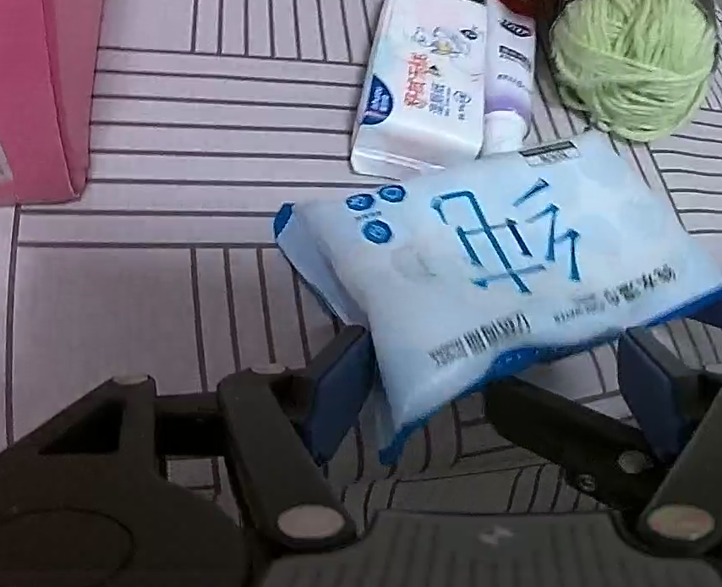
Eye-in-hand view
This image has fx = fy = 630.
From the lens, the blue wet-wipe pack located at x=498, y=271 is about 168 mm away.
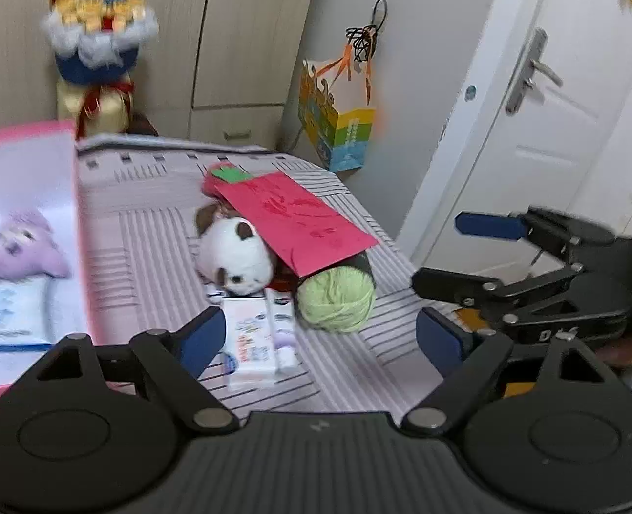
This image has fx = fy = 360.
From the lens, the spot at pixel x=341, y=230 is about 354 mm away.
